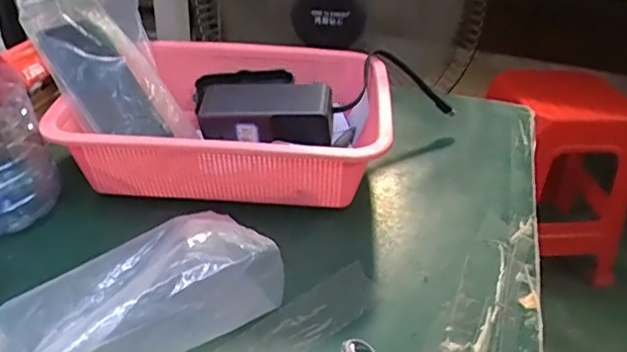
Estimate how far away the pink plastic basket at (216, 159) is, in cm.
57.2
